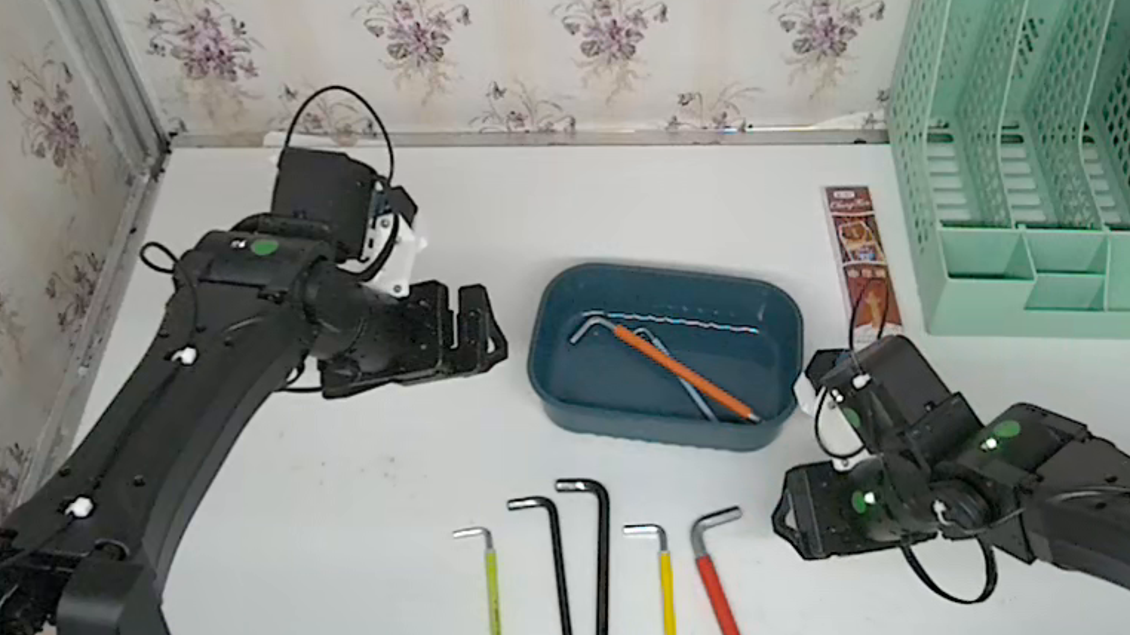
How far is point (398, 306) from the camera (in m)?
0.76
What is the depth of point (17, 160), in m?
1.03
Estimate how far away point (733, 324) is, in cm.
106.4
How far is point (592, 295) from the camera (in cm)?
102.9
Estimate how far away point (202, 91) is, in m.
1.22
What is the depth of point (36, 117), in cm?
106.1
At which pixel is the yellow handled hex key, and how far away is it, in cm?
(666, 579), 90.2 cm
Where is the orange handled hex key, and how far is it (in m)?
(623, 331), 1.050 m
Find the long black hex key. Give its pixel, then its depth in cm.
(605, 493), 94.5 cm
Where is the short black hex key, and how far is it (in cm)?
(546, 503), 94.5 cm
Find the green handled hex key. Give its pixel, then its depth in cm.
(491, 557), 91.6 cm
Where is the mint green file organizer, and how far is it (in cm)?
(1089, 129), 124.2 cm
